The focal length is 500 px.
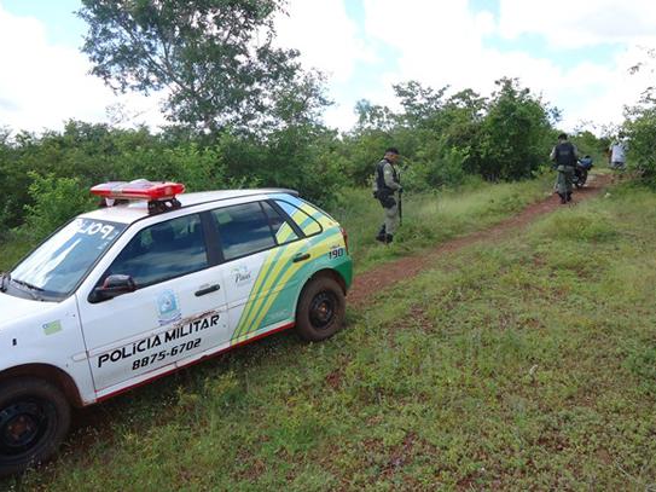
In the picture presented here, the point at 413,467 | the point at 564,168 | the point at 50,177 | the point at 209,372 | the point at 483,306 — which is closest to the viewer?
the point at 413,467

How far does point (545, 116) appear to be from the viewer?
1688 cm

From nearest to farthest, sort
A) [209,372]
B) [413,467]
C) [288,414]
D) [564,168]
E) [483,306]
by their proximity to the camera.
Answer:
[413,467] < [288,414] < [209,372] < [483,306] < [564,168]

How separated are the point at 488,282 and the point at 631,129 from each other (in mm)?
8648

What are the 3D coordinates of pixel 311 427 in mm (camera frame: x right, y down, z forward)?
(-127, 1369, 3758)

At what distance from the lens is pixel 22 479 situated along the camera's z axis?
11.1 ft

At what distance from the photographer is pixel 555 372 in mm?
4228

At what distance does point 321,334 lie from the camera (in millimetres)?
5253

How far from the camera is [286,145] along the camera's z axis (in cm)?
1166

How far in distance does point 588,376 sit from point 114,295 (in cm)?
388

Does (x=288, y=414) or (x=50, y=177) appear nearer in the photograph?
(x=288, y=414)

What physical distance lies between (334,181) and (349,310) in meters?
6.79

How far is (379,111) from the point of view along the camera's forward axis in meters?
20.7

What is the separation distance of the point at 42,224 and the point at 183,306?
5.48 m

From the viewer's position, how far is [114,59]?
1411cm

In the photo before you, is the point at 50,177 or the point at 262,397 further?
the point at 50,177

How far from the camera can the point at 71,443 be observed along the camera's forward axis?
3853mm

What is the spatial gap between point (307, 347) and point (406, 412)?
1508mm

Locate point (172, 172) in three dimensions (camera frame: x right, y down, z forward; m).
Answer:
(-3.01, -1.43, 9.70)

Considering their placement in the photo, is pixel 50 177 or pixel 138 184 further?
pixel 50 177

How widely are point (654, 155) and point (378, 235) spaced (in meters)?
7.70

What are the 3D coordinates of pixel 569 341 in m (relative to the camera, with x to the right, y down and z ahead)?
(2.34, 0.92, 4.74)

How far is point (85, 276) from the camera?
3.76m
